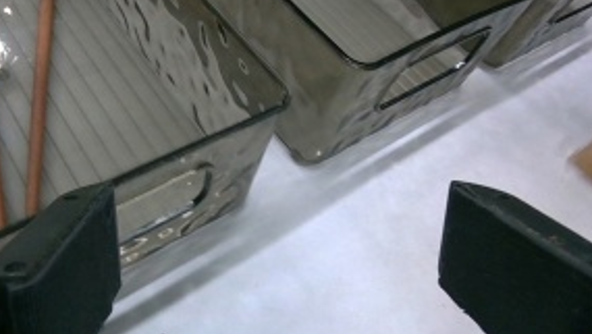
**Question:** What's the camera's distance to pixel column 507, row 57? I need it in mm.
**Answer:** around 337 millimeters

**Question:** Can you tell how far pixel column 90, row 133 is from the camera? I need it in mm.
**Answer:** around 220 millimeters

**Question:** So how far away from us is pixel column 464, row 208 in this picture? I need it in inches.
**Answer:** around 4 inches

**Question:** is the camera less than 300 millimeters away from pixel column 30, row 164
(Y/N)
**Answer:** Y

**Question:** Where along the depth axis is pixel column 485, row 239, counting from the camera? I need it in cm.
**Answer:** around 9 centimeters

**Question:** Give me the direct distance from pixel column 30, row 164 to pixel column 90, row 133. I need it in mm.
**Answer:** around 34 millimeters

